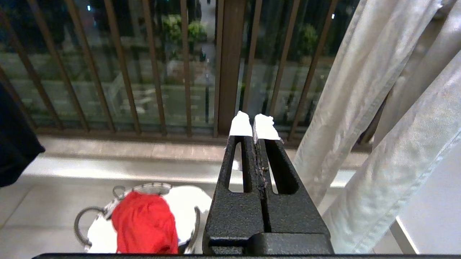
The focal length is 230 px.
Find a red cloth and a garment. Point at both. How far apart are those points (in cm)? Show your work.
Red cloth: at (143, 218), depth: about 75.8 cm
Garment: at (21, 148), depth: about 74.8 cm
Difference in the image plane: about 44.8 cm
Depth difference = 75.8 - 74.8 = 1.0 cm
Straight-line distance = sqrt(difference in the image plane^2 + depth difference^2) = sqrt(44.8^2 + 1.0^2) = 44.8 cm
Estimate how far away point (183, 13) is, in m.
0.81
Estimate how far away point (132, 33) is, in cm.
87.8
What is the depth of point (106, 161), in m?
1.19
